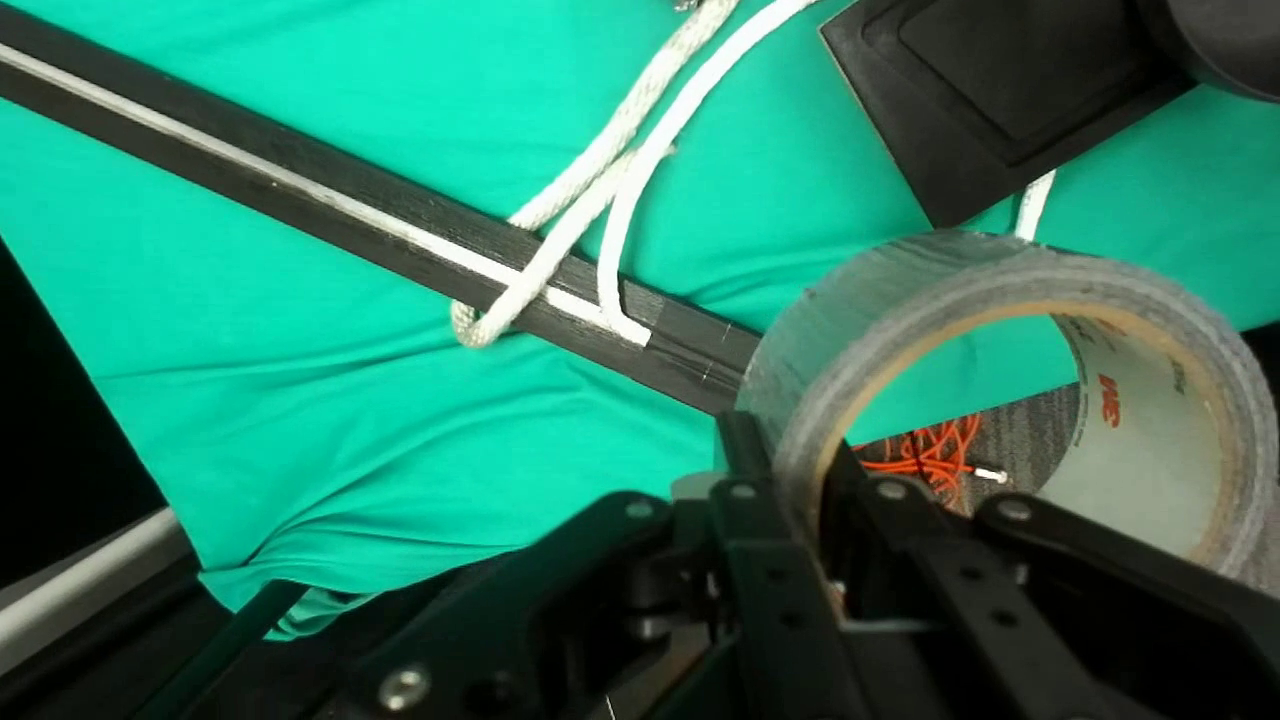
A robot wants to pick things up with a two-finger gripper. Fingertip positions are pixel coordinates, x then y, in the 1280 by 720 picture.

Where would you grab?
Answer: [[503, 275], [541, 311]]

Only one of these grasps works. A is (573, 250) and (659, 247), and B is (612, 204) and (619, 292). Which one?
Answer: A

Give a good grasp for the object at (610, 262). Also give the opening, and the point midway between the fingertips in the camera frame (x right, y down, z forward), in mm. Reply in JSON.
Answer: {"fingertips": [[590, 253], [639, 258]], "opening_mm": 35, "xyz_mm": [-20, -75, 508]}

